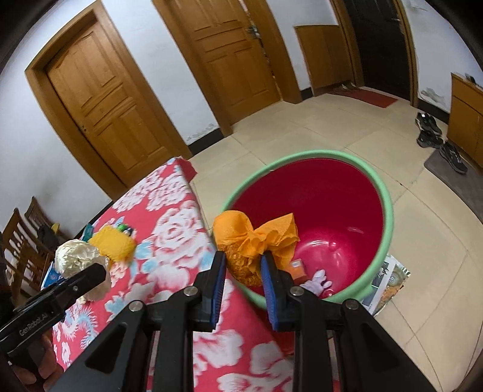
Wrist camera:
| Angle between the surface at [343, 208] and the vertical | 2 degrees |
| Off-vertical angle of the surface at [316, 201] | 4 degrees |
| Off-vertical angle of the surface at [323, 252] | 84 degrees |
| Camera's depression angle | 40 degrees |
